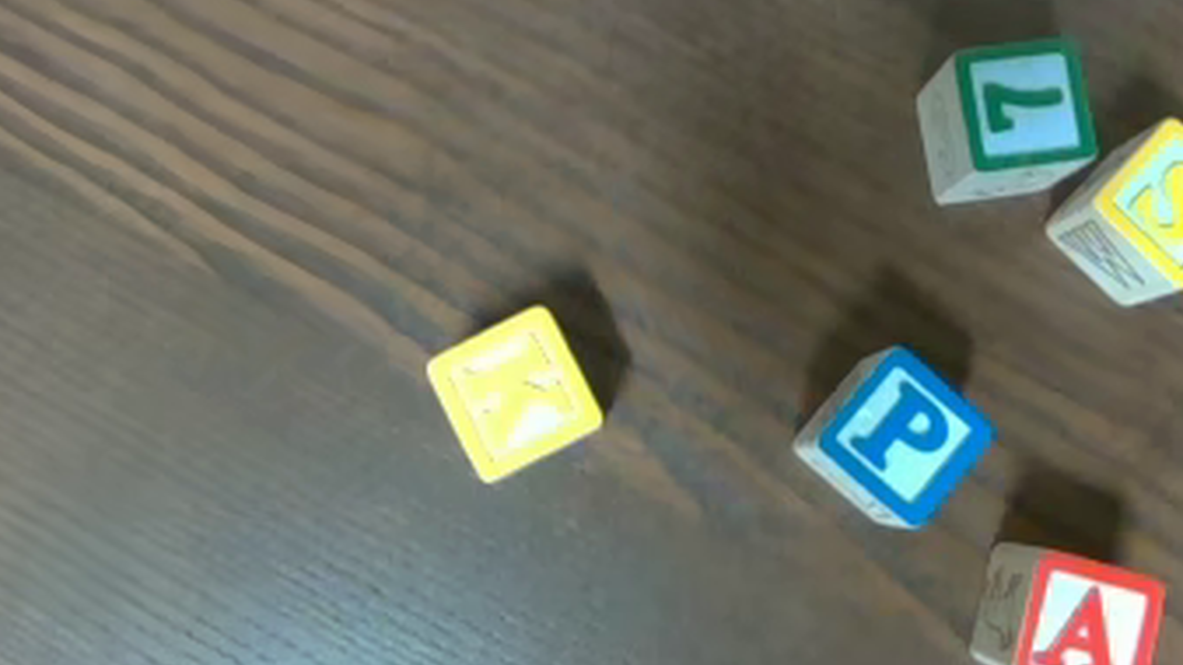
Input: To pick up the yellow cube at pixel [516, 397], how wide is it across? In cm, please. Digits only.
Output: 3.0
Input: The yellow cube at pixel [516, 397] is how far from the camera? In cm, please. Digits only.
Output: 25.0
